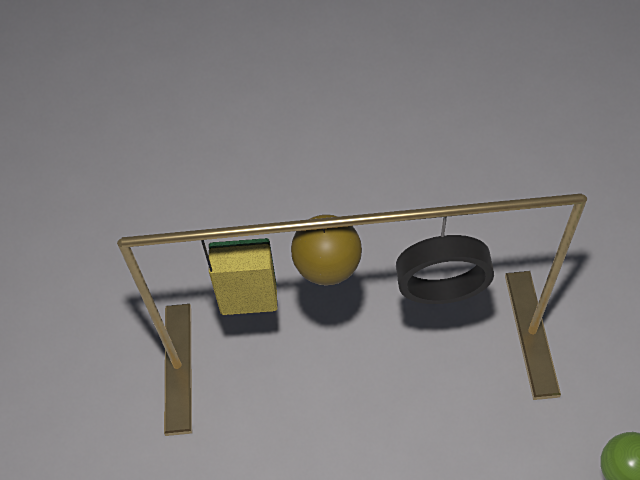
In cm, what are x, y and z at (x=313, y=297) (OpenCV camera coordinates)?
(-0.8, 7.0, 105.6)

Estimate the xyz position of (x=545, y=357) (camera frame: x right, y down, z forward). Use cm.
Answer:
(25.6, 13.4, 98.8)

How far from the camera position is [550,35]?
1.268 metres

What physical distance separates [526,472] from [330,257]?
1.140 ft

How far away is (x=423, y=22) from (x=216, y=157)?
381 mm

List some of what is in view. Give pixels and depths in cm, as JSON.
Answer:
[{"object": "ball", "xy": [326, 253], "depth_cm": 78.6}]

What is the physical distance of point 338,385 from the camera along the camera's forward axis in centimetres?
99.4

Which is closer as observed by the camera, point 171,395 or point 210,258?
point 210,258

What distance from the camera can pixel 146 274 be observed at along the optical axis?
3.552 ft

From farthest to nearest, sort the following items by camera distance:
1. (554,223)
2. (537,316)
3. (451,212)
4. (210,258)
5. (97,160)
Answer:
(97,160) > (554,223) > (537,316) > (210,258) > (451,212)

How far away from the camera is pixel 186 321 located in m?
1.032

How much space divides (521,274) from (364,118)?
1.038ft

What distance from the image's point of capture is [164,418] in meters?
0.971

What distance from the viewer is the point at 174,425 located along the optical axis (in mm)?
964

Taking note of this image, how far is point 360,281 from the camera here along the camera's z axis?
3.493 feet

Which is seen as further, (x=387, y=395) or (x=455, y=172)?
(x=455, y=172)

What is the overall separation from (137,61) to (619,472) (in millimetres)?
854

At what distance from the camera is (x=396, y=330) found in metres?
1.027
